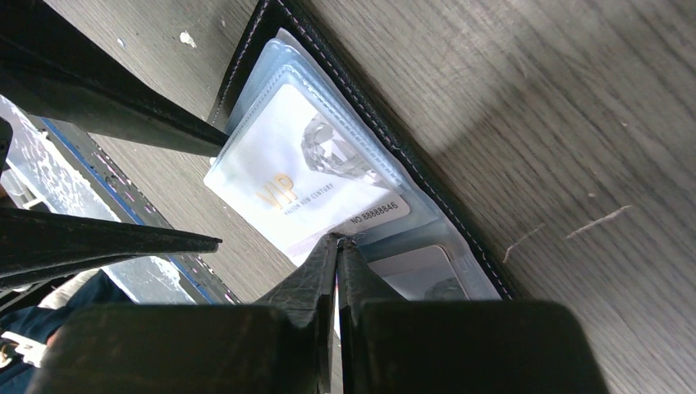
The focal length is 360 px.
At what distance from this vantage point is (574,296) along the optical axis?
3.95 inches

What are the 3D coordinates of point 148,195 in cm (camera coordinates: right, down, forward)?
(-15.7, -0.5, 28.5)

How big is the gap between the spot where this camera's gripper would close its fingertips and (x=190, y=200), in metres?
0.13

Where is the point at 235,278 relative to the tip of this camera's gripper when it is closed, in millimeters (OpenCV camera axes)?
(-79, 41, 120)

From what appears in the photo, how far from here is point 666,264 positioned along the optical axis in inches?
3.20

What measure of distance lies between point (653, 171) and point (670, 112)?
13mm

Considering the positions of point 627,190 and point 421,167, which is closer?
point 627,190

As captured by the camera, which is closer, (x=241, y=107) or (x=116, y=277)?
(x=241, y=107)

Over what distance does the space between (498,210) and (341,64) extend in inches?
2.40

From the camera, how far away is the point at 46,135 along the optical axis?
359 mm

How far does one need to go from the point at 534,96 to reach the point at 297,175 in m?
0.08

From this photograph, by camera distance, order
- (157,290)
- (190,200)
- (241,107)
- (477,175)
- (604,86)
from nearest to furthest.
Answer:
(604,86) < (477,175) < (241,107) < (190,200) < (157,290)

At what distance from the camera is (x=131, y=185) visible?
0.975ft

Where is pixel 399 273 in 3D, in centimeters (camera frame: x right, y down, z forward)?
(2.0, 2.6, 12.9)

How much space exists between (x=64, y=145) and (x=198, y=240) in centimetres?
30.8

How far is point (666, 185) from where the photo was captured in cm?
7.3

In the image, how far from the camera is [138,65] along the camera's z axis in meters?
0.18

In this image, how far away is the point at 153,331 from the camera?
0.03 meters

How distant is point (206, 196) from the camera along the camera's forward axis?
0.22m

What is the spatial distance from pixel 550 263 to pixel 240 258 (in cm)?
19.2

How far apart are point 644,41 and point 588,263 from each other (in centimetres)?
5.5

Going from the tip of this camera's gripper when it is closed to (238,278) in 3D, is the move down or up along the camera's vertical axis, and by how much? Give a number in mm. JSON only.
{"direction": "down", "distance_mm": 40}

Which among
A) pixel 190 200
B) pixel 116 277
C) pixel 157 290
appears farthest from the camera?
pixel 116 277

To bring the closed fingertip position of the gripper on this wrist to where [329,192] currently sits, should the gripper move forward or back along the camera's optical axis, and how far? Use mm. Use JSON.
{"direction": "back", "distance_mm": 24}

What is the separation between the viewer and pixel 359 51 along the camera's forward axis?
9.8cm

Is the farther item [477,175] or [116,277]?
[116,277]

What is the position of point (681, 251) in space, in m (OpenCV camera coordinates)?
(0.075, 0.011, 0.078)
